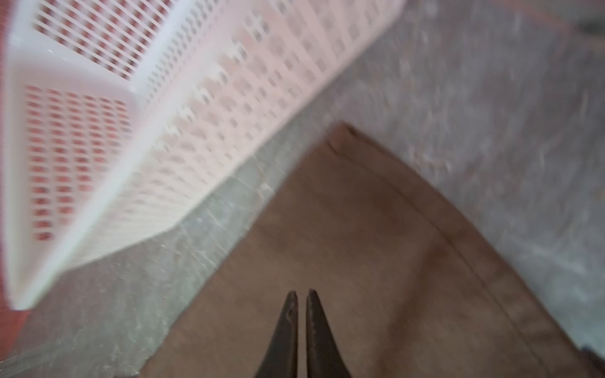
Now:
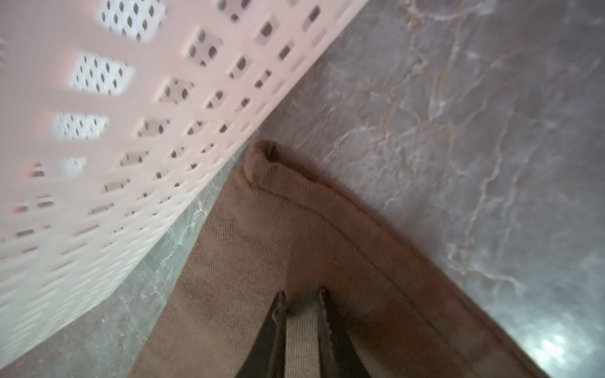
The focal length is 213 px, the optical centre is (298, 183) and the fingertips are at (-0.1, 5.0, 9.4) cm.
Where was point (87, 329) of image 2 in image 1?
[148, 255]
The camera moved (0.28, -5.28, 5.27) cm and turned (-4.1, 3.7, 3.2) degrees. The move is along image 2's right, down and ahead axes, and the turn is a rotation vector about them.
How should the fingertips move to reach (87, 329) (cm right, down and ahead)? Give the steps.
Match in image 1: (148, 255)
Lens distortion: small
With the camera's turn undone = (148, 255) rotated by (4.1, -3.7, -3.2) degrees = (134, 250)
Shift in y = 250 - 329 = -79 px
Pixels from centre = 250 - 183 = 67 px
Depth = (focal length · move down - pixels from centre · move ahead) / shift = (213 · (-5.28) - 67 · 5.27) / (-79) = (-1124.64 - 353.09) / (-79) = -1477.73 / (-79) = 18.7 cm
Right of the camera ≈ -18.6 cm
Down from the camera ≈ 12.1 cm
Offset = (right, down, depth) - fingertips = (-18.6, 12.1, 18.7) - (-0.1, 5.0, 9.4) = (-18.5, 7.1, 9.3) cm
Would the fingertips close on that exact spot? no
